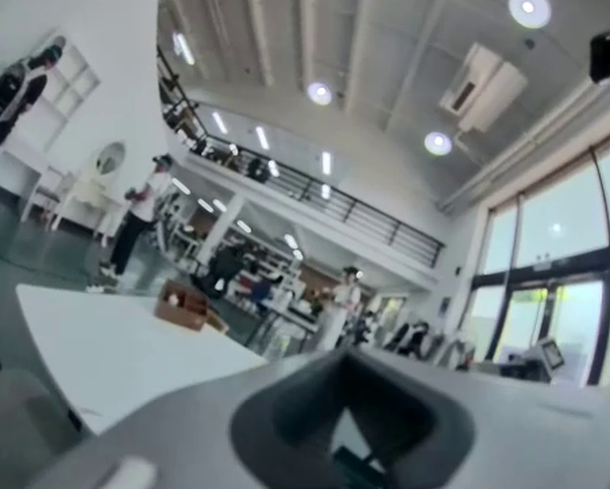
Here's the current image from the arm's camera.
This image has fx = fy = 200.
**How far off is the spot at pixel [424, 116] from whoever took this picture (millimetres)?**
4005 mm

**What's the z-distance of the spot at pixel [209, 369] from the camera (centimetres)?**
54.4 cm

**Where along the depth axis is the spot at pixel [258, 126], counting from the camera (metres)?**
7.226 m

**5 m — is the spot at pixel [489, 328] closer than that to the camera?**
yes

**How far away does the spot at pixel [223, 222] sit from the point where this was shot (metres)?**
4.798 m

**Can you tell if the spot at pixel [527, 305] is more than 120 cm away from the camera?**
yes

